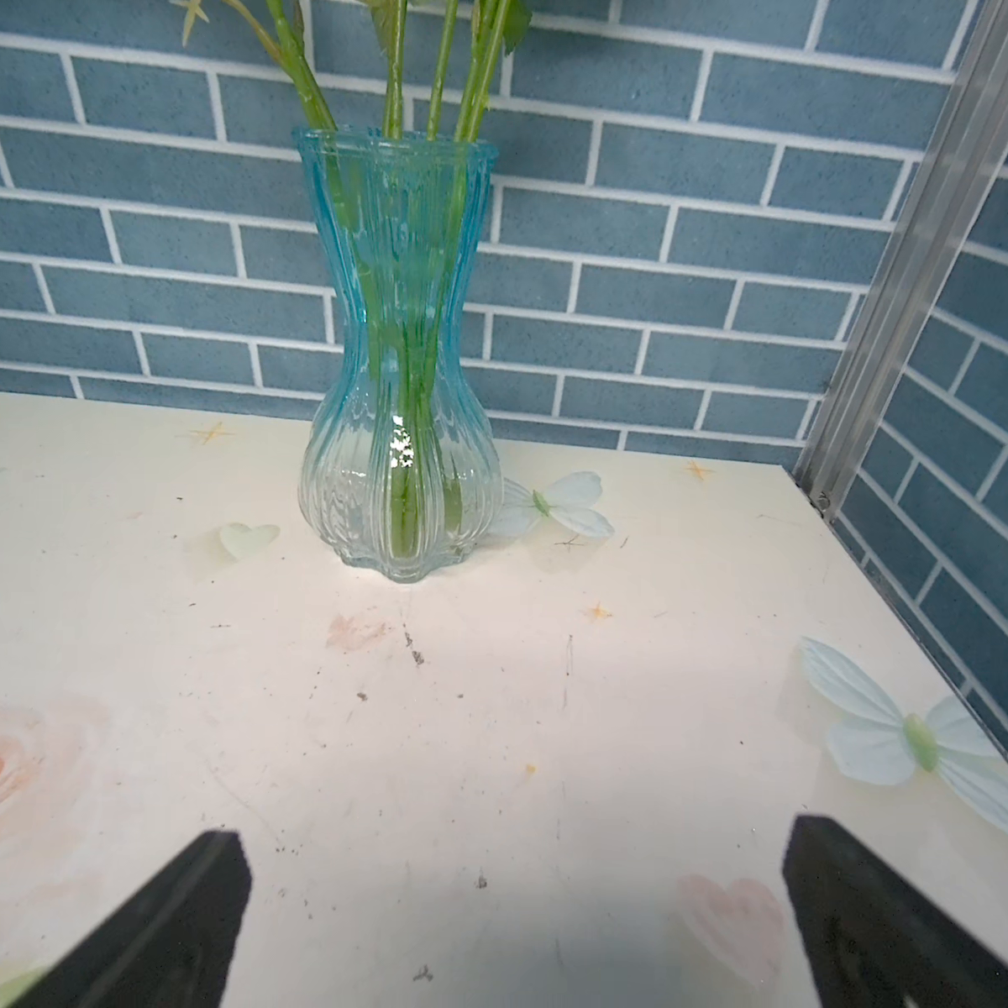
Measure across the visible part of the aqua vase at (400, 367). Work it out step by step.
True span ~ 19.5 cm
Endpoints: (399, 140), (401, 582)
Span in pixels = sqrt((401 - 399)**2 + (582 - 140)**2) = 442 px
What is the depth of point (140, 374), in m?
0.479
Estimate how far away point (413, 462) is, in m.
0.281
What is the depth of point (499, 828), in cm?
21.8
